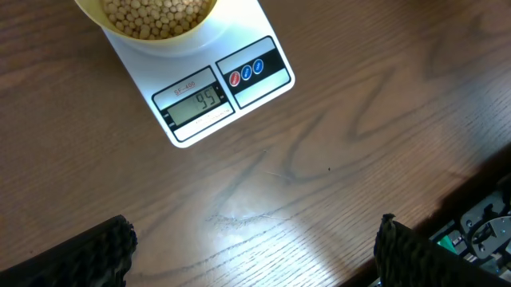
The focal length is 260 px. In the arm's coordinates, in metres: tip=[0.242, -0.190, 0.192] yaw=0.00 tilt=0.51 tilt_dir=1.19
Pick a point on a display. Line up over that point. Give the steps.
Display: at (200, 103)
Going straight down, the gripper lands at: (220, 176)
Error right in the image ~ -0.023 m
Error up in the image ~ 0.079 m
Image right, in the arm's axes = (cos(yaw), sin(yaw)) = (cos(0.00), sin(0.00)) = (1.000, 0.000)
Image up, in the arm's axes = (-sin(yaw), cos(yaw)) = (0.000, 1.000)
Move = error right * image right + error up * image up = -0.023 * (1.000, 0.000) + 0.079 * (0.000, 1.000) = (-0.023, 0.079) m
New position = tip + move = (0.242, -0.190) + (-0.023, 0.079) = (0.219, -0.111) m
Distance to move = sqrt((-0.023)**2 + 0.079**2) = 0.082 m
Lined up before moving (within 0.02 m)? 0.082 >= 0.02, so no
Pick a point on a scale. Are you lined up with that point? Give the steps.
Scale: at (204, 87)
Going straight down, the gripper lands at: (220, 176)
Error right in the image ~ -0.018 m
Error up in the image ~ 0.095 m
Image right, in the arm's axes = (cos(yaw), sin(yaw)) = (cos(0.00), sin(0.00)) = (1.000, 0.000)
Image up, in the arm's axes = (-sin(yaw), cos(yaw)) = (0.000, 1.000)
Move = error right * image right + error up * image up = -0.018 * (1.000, 0.000) + 0.095 * (0.000, 1.000) = (-0.018, 0.095) m
New position = tip + move = (0.242, -0.190) + (-0.018, 0.095) = (0.224, -0.095) m
Distance to move = sqrt((-0.018)**2 + 0.095**2) = 0.097 m
Lined up (within 0.02 m)? 0.097 >= 0.02, so no
